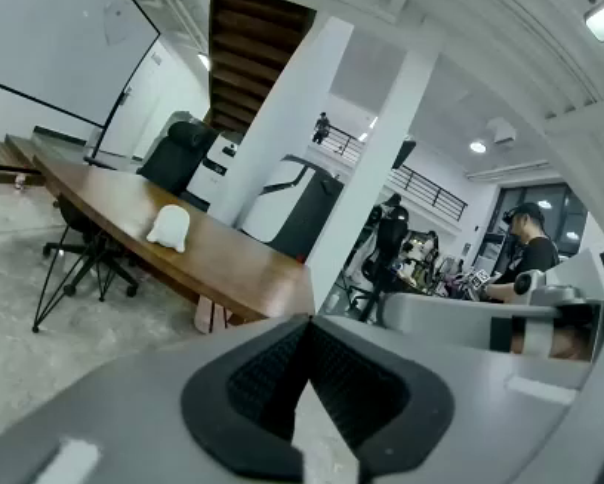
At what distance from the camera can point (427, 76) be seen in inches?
50.63

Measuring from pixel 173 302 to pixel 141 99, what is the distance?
12.384ft

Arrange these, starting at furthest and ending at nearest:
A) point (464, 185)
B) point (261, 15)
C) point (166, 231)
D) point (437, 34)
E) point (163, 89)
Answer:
point (464, 185) → point (163, 89) → point (261, 15) → point (437, 34) → point (166, 231)

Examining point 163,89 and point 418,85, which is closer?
point 418,85

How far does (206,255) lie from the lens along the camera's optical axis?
0.604 metres

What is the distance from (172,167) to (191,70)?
13.696 ft

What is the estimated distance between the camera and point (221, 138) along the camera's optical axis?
2.272m

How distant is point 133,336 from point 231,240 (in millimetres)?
811

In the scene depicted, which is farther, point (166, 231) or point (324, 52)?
point (324, 52)

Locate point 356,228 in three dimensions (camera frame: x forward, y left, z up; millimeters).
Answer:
(1461, -360, 85)

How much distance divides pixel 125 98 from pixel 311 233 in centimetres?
377.3

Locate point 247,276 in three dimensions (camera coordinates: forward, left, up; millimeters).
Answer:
(626, 152, -98)

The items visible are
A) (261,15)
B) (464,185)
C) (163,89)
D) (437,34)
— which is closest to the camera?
(437,34)

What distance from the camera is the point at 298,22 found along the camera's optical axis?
1692mm

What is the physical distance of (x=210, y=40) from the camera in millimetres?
2100

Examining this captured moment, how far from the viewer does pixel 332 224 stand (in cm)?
146.1

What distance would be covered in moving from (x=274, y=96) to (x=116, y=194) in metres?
1.421

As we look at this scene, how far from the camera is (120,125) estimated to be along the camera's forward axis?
2.865m

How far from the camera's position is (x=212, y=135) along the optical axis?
8.052 feet

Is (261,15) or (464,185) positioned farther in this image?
(464,185)

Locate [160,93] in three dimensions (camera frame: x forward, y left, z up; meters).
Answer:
(3.258, 2.727, 2.714)

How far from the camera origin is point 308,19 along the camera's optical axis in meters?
1.630

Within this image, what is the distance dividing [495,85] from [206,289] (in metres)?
2.561
